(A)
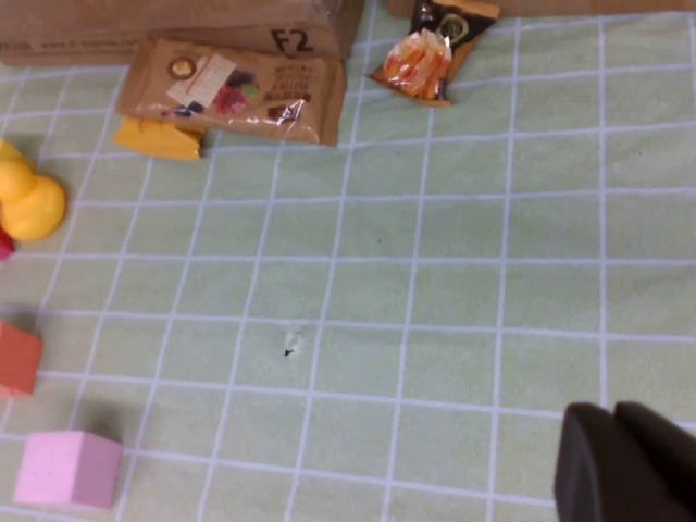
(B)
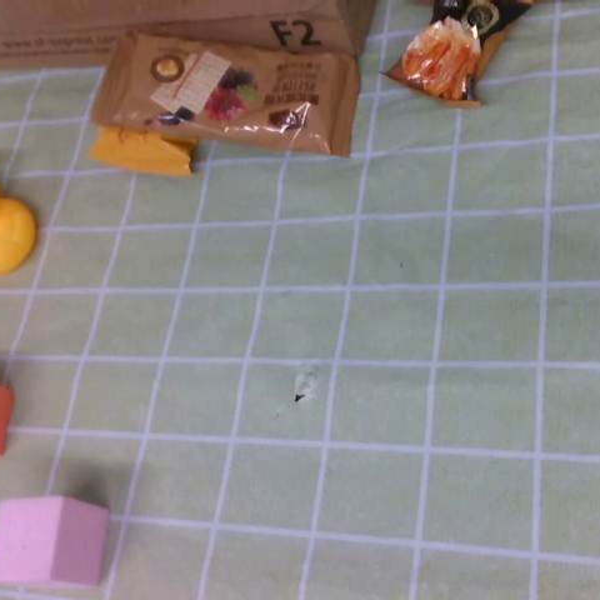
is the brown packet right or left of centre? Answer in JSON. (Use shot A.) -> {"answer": "left"}
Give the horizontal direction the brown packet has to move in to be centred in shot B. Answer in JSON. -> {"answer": "right"}
